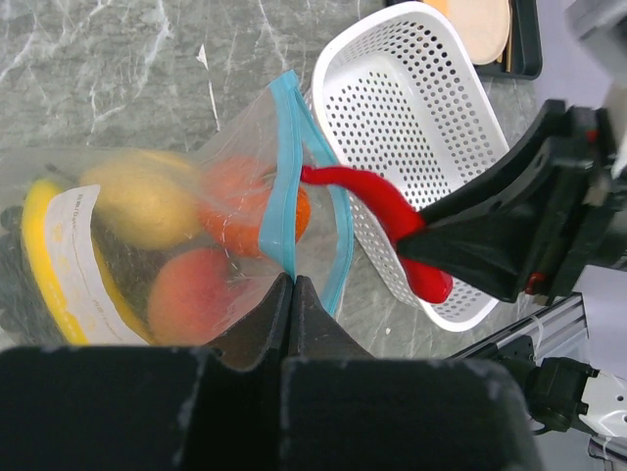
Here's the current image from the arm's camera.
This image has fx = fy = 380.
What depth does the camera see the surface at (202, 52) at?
about 15.2 inches

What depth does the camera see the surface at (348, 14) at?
about 18.9 inches

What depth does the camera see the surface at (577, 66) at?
about 25.9 inches

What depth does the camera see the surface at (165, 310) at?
about 9.1 inches

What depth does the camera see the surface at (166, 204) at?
about 10.2 inches

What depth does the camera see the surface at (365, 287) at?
about 18.9 inches

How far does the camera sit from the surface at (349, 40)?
about 14.5 inches

